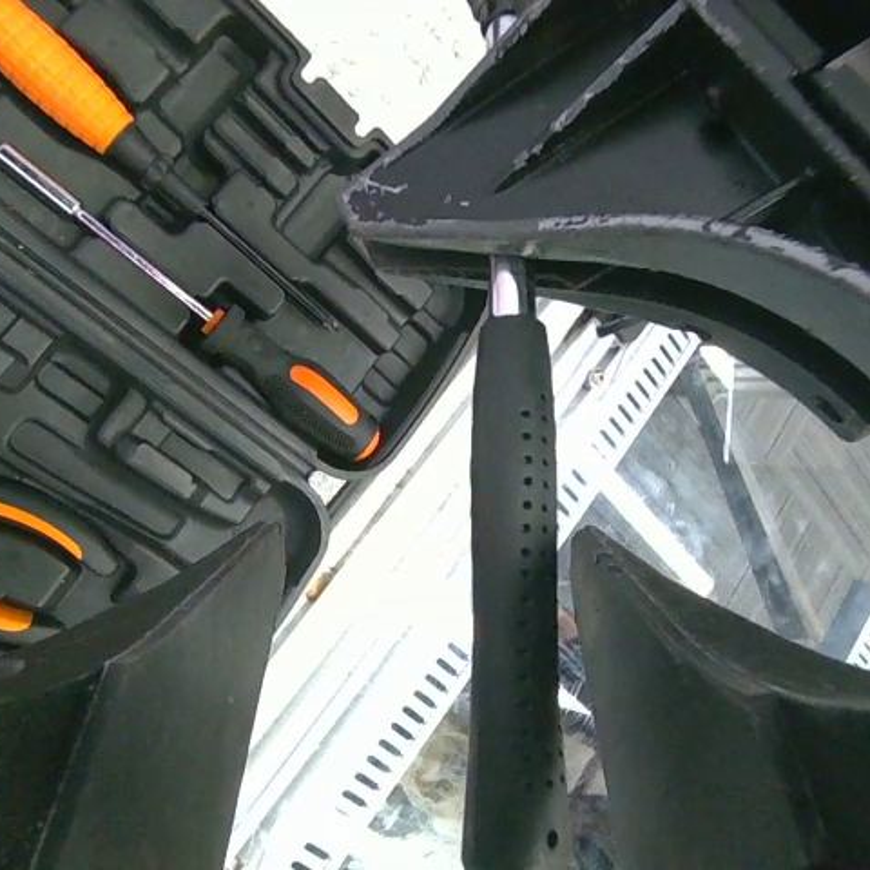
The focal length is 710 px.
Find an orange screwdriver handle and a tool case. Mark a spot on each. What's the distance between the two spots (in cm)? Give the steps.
Orange screwdriver handle: at (8, 31), depth: about 26.2 cm
Tool case: at (24, 357), depth: about 28.1 cm
Offset across the image: about 12.0 cm
Depth offset = 28.1 - 26.2 = 1.9 cm
Total distance = sqrt(offset across the image^2 + depth offset^2) = sqrt(12.0^2 + 1.9^2) = 12.1 cm
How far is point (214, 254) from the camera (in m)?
0.311
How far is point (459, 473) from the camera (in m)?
0.411
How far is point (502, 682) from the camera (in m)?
0.125
